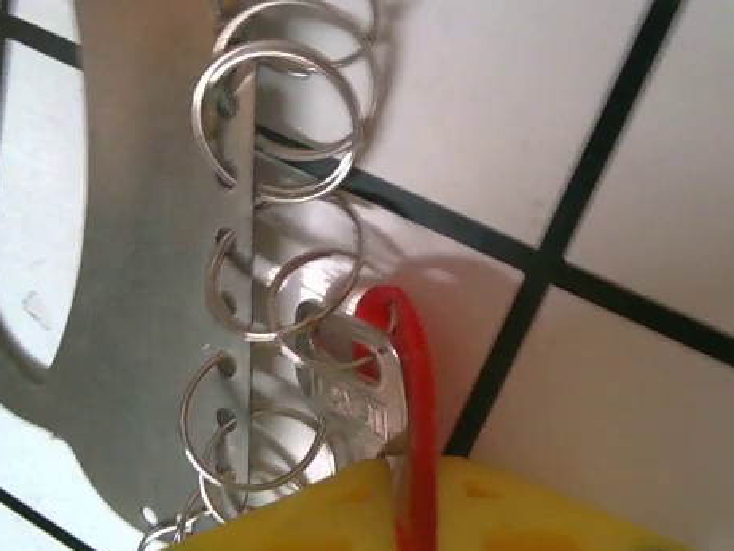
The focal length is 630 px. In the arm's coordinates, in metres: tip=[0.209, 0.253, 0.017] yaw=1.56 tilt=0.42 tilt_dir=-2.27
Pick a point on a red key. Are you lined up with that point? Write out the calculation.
Red key: at (419, 400)
Where the gripper would land: (432, 466)
Gap right in the image ≈ 0.002 m
Gap up in the image ≈ 0.016 m
Image right, in the arm's axes = (cos(yaw), sin(yaw)) = (cos(1.56), sin(1.56)) = (0.011, 1.000)
Image up, in the arm's axes = (-sin(yaw), cos(yaw)) = (-1.000, 0.011)
Move = gap right × image right + gap up × image up = 0.002 × (0.011, 1.000) + 0.016 × (-1.000, 0.011) = (-0.016, 0.002) m
Goal = tip + move = (0.209, 0.253) + (-0.016, 0.002) = (0.193, 0.255) m
Length of the move = √((-0.016)² + 0.002²) = 0.016 m
Lined up (within 0.02 m)? 0.016 < 0.02, so yes
